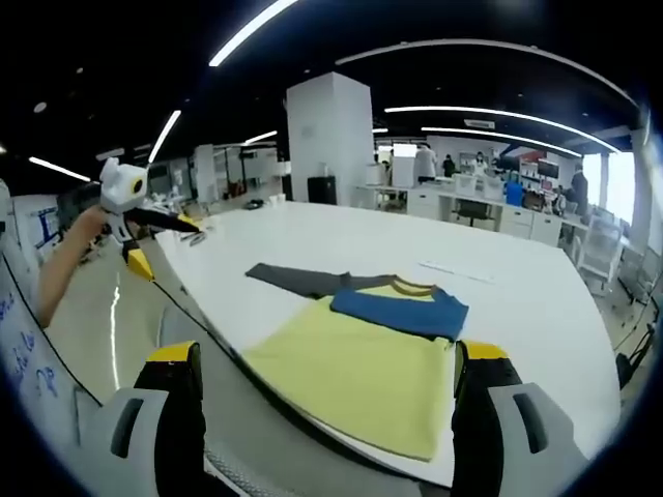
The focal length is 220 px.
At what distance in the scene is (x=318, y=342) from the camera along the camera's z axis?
1.322ft

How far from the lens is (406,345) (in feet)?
1.223

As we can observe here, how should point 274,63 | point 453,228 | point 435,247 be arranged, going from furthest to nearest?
point 274,63 > point 453,228 > point 435,247

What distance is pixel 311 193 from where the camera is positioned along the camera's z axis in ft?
10.150

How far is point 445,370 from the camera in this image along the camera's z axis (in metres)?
0.291

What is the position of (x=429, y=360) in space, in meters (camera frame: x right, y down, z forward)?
(0.182, 0.200, 0.324)

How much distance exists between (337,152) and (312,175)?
585mm

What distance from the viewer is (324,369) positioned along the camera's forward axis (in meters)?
0.339

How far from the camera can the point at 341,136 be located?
9.386 ft

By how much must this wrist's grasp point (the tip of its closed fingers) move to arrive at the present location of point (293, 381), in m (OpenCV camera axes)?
(-0.067, 0.166, 0.187)

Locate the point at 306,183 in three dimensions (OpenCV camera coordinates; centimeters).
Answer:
(-34.2, -105.7, 344.7)

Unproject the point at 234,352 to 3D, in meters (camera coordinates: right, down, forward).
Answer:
(-0.189, 0.212, 0.384)

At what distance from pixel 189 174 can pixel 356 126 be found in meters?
5.210

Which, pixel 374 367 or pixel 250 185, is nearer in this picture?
pixel 374 367

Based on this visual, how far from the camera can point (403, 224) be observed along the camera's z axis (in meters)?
1.106

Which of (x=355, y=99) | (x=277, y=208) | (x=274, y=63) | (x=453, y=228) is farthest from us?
(x=355, y=99)

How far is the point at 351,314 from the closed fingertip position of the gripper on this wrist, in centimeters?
36.1

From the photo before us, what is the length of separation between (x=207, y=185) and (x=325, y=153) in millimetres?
4466

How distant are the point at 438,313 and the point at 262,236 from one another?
854 mm

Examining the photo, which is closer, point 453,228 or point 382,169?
point 453,228

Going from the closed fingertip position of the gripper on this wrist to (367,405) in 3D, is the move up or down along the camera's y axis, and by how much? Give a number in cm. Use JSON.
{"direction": "down", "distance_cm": 18.0}

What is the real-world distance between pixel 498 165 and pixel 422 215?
4563 millimetres

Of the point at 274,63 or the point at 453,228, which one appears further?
the point at 274,63

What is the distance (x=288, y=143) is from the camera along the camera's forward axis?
346.3cm

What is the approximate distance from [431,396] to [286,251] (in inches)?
28.05

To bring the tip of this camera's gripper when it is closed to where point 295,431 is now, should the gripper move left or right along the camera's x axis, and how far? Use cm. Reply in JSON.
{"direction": "left", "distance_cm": 5.9}

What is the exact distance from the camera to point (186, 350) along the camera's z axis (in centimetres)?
7.8
